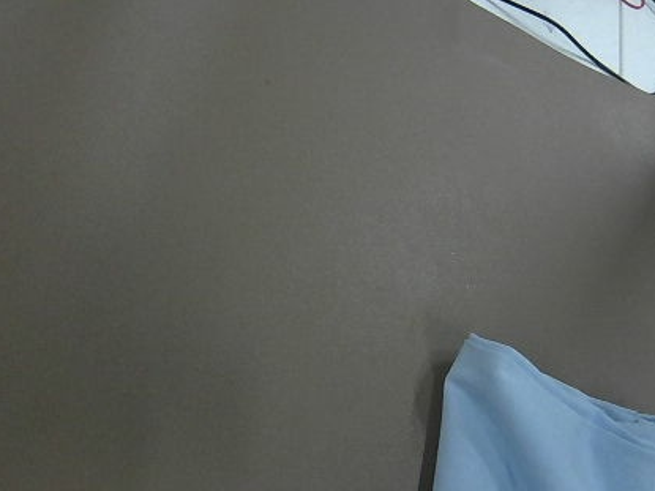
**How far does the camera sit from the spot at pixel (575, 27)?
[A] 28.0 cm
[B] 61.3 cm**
B

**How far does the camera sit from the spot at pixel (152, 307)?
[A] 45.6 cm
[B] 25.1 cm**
B

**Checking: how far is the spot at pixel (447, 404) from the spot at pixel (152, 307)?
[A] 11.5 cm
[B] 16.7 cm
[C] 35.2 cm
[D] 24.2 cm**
A

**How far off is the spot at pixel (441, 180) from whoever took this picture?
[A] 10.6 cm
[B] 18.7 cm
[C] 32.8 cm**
C

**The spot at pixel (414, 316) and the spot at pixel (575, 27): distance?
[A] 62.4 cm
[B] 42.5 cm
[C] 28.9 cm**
B

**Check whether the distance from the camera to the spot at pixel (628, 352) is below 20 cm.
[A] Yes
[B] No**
B

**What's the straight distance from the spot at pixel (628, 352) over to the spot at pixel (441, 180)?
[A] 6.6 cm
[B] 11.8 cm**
B

